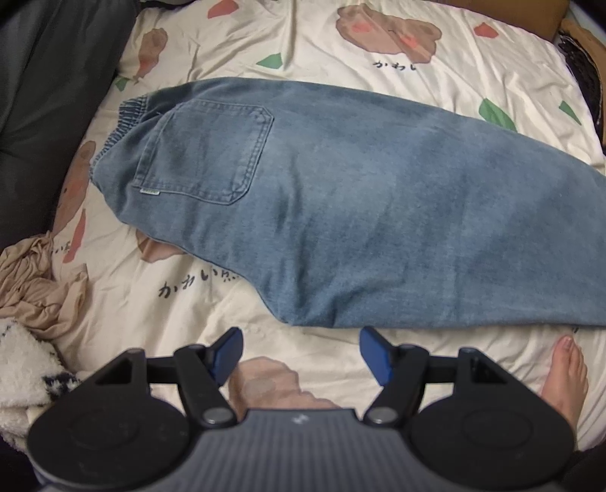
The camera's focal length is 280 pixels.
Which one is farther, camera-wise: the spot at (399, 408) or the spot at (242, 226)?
The spot at (242, 226)
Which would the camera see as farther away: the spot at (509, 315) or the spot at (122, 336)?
The spot at (122, 336)
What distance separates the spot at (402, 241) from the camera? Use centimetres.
25.0 centimeters
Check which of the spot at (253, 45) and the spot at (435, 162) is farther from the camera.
The spot at (253, 45)
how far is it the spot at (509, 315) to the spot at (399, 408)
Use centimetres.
23.7 centimeters
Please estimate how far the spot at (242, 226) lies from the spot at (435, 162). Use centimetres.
21.1 centimeters
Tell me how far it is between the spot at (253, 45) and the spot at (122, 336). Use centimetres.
49.3 centimeters
